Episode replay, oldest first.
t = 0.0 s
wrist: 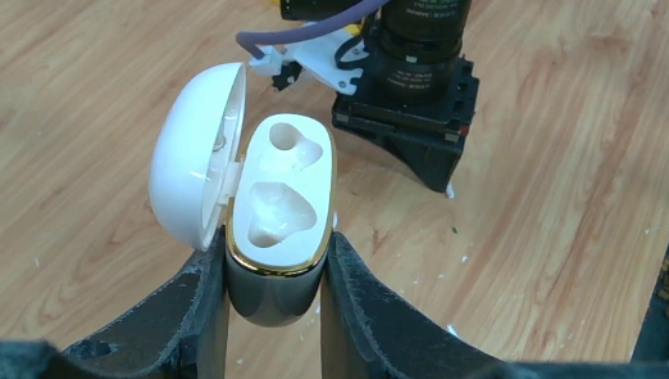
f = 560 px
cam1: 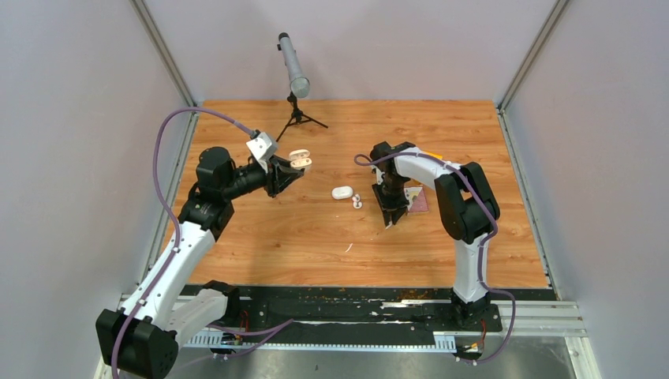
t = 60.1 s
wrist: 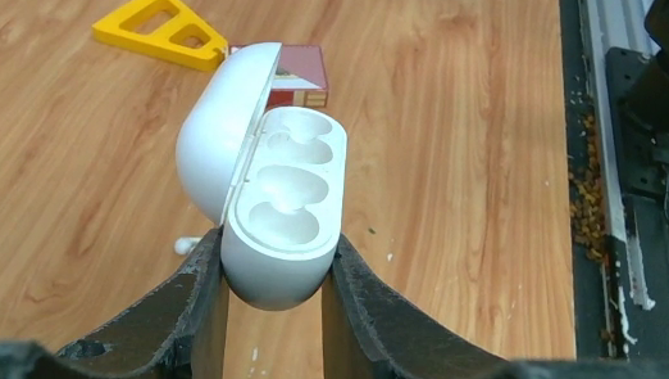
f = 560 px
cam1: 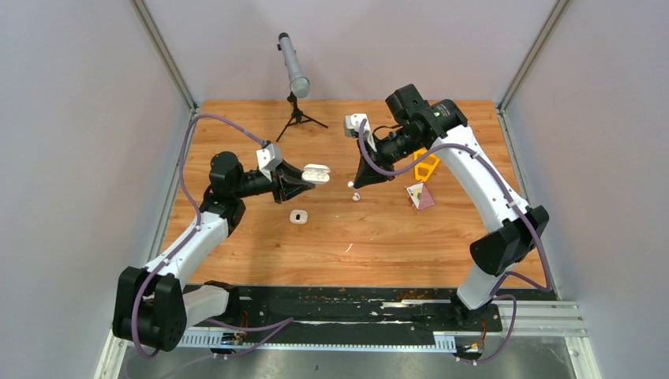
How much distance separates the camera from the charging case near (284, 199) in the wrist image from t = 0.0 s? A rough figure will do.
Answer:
About 0.12 metres.
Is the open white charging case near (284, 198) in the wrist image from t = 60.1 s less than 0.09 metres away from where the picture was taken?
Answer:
no
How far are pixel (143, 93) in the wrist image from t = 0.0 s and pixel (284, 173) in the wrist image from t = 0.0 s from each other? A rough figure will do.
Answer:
Best guess: 0.42 metres.
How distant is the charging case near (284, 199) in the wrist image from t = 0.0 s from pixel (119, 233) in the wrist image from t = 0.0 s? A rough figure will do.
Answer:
~0.35 metres
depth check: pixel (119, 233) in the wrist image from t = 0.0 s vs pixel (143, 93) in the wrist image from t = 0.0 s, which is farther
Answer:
Pixel (143, 93) in the wrist image from t = 0.0 s is more distant.
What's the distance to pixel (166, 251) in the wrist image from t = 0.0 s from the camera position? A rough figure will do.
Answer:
I'd say 0.43 metres.
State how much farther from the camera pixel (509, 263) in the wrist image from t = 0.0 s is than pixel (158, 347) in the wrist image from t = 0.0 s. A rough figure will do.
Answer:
0.39 metres behind.
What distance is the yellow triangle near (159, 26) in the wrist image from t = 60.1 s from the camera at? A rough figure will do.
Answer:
Around 0.55 metres.
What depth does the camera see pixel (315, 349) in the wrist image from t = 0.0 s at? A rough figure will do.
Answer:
It's roughly 0.41 metres from the lens.
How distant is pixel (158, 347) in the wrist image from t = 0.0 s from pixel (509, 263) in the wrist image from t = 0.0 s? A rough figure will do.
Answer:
Close to 0.42 metres.
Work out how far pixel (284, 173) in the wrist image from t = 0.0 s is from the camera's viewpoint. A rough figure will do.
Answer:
I'd estimate 0.13 metres.
